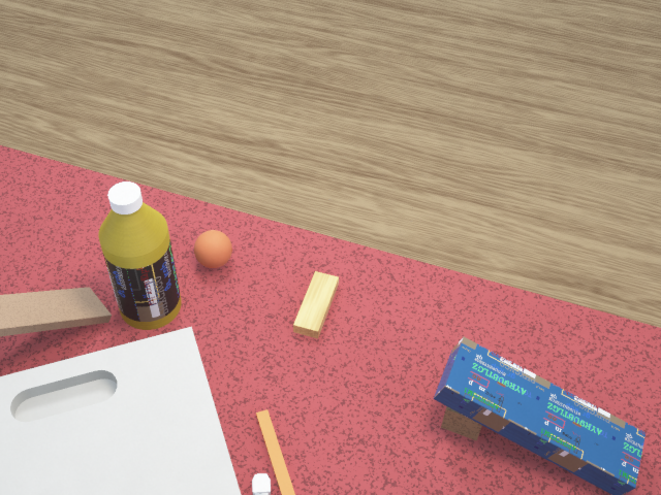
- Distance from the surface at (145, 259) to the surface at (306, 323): 18.5 cm
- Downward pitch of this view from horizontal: 50°
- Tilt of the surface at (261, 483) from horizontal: 2°
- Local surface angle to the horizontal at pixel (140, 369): 0°
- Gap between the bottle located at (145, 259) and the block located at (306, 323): 12.7 cm
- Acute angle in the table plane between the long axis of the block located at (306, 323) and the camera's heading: 15°
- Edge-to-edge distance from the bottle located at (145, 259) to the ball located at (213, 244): 3.5 cm
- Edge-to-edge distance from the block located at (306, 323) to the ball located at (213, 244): 9.5 cm
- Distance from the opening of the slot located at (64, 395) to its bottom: 1.5 cm
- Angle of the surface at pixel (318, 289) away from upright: 90°
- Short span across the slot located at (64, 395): 3.4 cm
